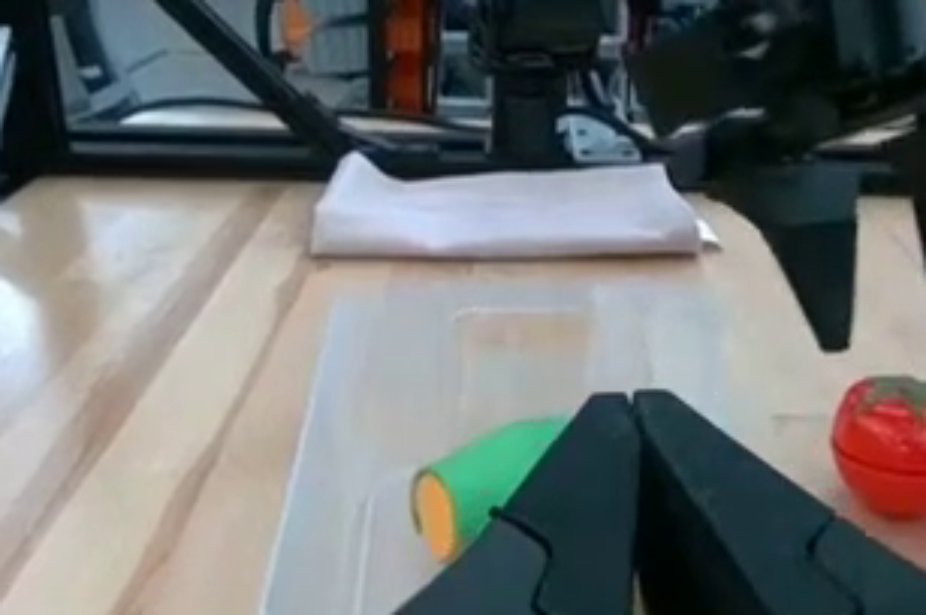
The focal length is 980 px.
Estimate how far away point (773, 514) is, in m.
0.07
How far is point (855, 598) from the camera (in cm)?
6.1
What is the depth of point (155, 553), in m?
0.34
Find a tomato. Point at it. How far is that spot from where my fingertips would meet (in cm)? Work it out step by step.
Where the fingertips would meet: at (627, 428), depth ≈ 10.9 cm
Tomato: at (906, 444), depth ≈ 35.3 cm
Ahead = object depth - fingertip depth = 35.3 - 10.9 = 24.4 cm
Right of the fingertips ≈ 12.4 cm
Down from the fingertips ≈ 4.7 cm
Distance = sqrt(ahead^2 + right^2 + down^2) = sqrt(24.4^2 + 12.4^2 + 4.7^2) = 27.8 cm
